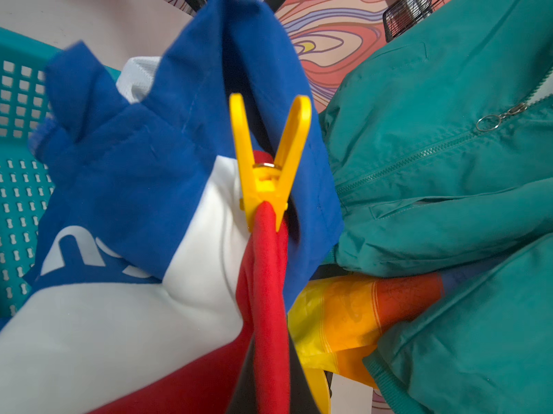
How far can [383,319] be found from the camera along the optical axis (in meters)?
0.223

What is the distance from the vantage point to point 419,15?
489mm

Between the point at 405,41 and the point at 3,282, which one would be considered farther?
the point at 405,41

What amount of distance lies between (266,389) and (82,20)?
549 millimetres

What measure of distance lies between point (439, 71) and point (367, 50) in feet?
1.105

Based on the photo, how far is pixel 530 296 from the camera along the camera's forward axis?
0.143m

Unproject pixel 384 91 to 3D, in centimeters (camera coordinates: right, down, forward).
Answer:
(14.7, -14.7, 32.0)

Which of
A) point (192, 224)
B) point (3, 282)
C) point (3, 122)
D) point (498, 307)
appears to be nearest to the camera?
point (192, 224)

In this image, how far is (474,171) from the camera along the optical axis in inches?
10.19

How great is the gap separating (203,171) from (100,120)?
0.166ft

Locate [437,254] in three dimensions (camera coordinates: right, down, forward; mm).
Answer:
(141, 39, 208)

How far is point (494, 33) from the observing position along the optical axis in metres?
0.287

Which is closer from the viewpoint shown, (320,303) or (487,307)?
(487,307)

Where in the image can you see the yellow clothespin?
(267, 172)

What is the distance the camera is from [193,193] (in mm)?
125

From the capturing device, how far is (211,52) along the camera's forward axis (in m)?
0.105

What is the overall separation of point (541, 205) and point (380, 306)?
0.137 meters

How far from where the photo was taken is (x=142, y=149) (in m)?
0.111
